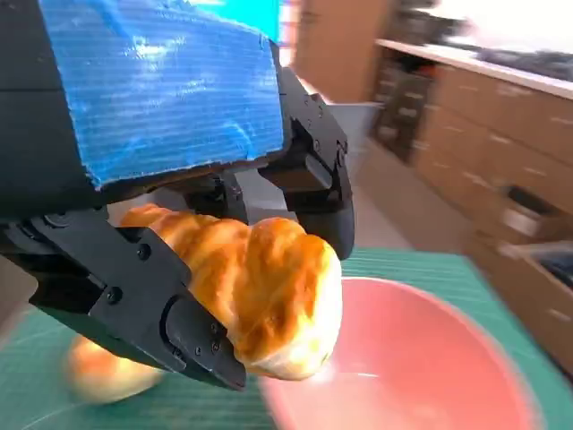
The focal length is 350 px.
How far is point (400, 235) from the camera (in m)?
1.82
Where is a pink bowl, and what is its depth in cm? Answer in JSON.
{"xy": [413, 366], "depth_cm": 32.2}
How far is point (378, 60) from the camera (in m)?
2.71
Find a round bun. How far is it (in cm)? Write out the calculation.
Position in the image: (102, 376)
Edge pixels: (67, 361), (139, 392)
Size in the image = sqrt((139 - 67)^2 + (392 - 361)^2) = 78 px
True size ≈ 6.3 cm
Depth = focal length * true size / size in the image = 350 * 6.3 / 78 = 28.3 cm
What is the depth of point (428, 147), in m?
2.23
